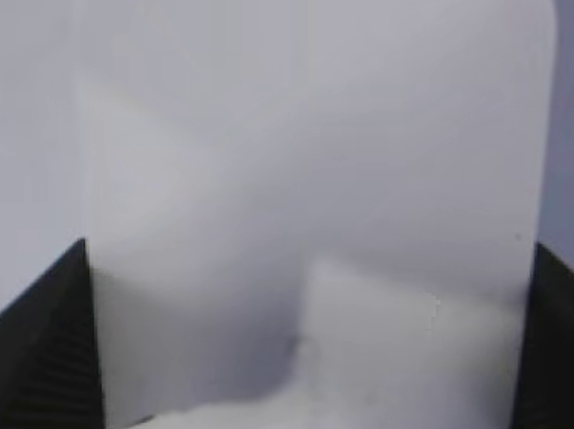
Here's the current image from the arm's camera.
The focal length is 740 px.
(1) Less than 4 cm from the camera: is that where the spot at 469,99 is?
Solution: No.
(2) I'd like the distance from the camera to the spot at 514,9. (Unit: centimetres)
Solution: 9.2 cm.
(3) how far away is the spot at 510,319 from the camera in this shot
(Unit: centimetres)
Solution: 10.5 cm.
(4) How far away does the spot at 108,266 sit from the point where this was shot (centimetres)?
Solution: 10.6 cm.
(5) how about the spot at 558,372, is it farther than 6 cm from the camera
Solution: Yes.
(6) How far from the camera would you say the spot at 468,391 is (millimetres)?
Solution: 109 mm.
